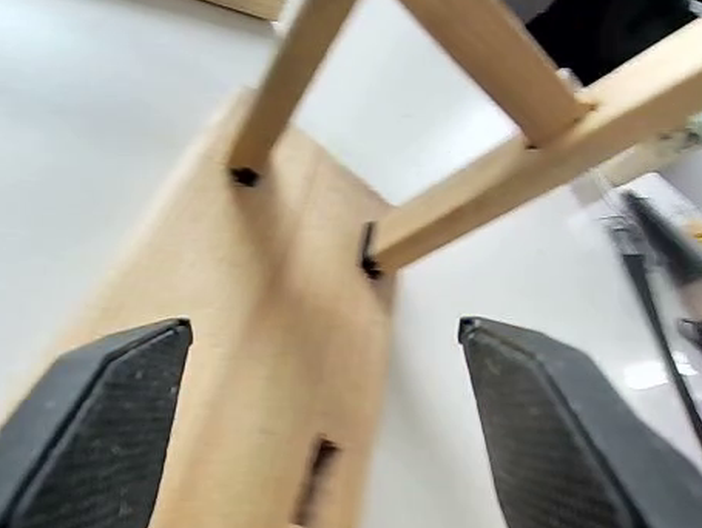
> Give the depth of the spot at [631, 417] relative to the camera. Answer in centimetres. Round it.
Around 6cm.
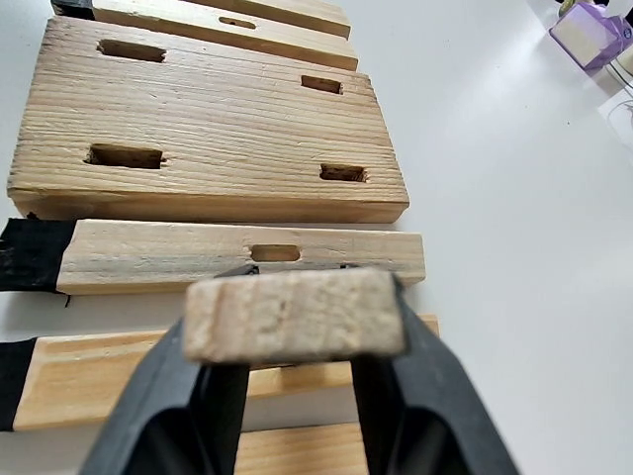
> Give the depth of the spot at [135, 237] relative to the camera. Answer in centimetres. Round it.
Around 13cm.
